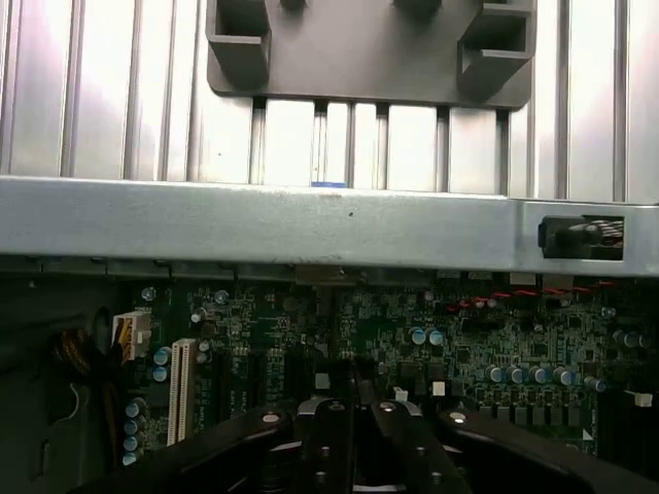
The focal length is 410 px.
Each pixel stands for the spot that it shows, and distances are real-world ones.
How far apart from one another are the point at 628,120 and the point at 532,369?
0.584 feet

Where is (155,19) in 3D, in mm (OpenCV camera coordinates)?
(-112, -152, 261)

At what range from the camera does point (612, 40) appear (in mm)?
268

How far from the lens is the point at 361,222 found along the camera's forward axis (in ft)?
0.284

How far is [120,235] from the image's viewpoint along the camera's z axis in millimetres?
85

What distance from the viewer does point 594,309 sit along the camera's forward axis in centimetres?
23.8

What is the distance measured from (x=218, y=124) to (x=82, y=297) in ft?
0.431

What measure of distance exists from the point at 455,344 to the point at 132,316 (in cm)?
17.9

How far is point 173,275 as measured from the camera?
127 mm

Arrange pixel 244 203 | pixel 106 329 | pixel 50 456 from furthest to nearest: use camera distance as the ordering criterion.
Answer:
pixel 106 329 > pixel 50 456 > pixel 244 203

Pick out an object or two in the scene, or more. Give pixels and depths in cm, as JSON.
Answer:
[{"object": "motherboard", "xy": [464, 330], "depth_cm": 23.4}]

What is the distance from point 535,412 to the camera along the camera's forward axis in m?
0.230

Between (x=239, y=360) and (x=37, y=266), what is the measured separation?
0.417ft

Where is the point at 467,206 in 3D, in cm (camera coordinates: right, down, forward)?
(3.0, -1.0, 8.8)

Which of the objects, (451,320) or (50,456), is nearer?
(50,456)

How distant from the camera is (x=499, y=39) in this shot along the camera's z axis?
0.776 ft

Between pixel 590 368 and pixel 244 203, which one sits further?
pixel 590 368

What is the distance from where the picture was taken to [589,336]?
0.778 feet
